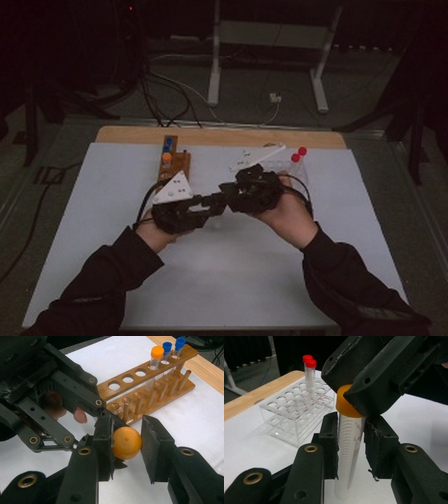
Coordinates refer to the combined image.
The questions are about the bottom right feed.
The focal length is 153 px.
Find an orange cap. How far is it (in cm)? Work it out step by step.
Location: (344, 405)
Edge pixels: (340, 387), (351, 417)
Span in the image = sqrt((351 - 340)**2 + (417 - 387)**2) = 32 px
Actual span ~ 1.5 cm
Distance = focal length * actual span / span in the image = 153 * 1.5 / 32 = 7.2 cm
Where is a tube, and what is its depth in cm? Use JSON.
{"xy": [348, 451], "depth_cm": 9.3}
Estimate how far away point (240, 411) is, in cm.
40.3
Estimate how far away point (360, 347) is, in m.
0.086
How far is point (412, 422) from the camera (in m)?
0.377
